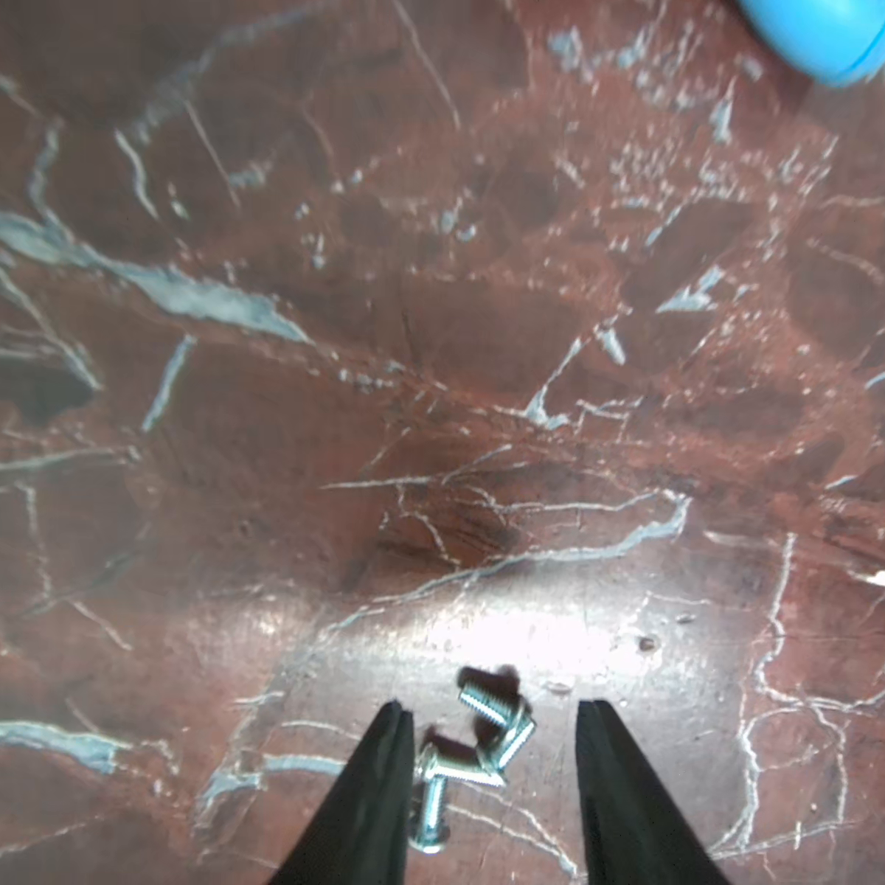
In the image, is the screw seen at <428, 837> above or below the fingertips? below
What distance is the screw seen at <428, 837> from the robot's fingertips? 5.5cm
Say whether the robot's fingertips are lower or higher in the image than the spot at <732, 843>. higher
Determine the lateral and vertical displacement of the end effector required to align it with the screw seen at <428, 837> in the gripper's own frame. left by 1.7cm / down by 5.2cm
